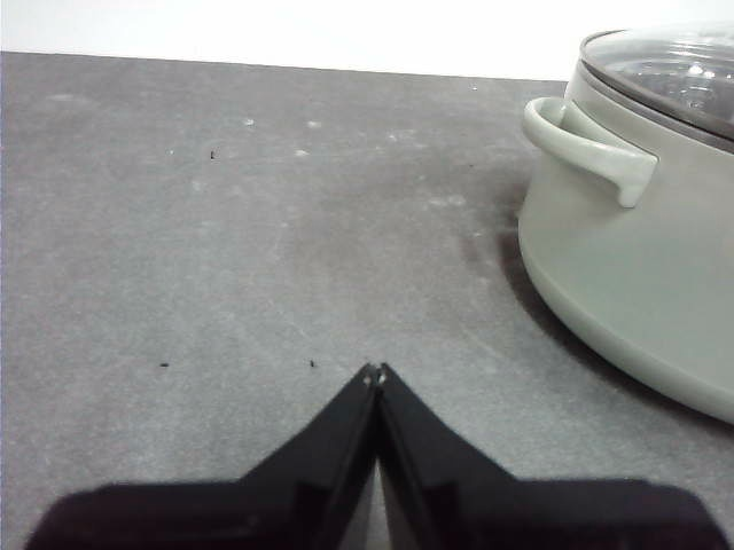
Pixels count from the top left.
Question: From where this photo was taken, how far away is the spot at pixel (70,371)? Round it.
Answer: The spot at pixel (70,371) lies at roughly 0.25 metres from the camera.

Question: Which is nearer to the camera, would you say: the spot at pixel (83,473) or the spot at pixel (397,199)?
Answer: In this photo, of the spot at pixel (83,473) and the spot at pixel (397,199), the one closer to the camera is the spot at pixel (83,473).

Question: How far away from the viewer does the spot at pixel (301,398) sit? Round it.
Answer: Measured from the camera, the spot at pixel (301,398) is 0.25 metres away.

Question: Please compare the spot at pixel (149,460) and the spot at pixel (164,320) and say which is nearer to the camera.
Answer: Between the spot at pixel (149,460) and the spot at pixel (164,320), the one more in the foreground is the spot at pixel (149,460).

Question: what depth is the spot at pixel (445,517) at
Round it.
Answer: The camera sees the spot at pixel (445,517) at a depth of 0.06 metres.

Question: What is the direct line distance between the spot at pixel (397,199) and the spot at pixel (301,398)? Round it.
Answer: Taking depth into account, the spot at pixel (397,199) and the spot at pixel (301,398) are 0.21 metres apart.

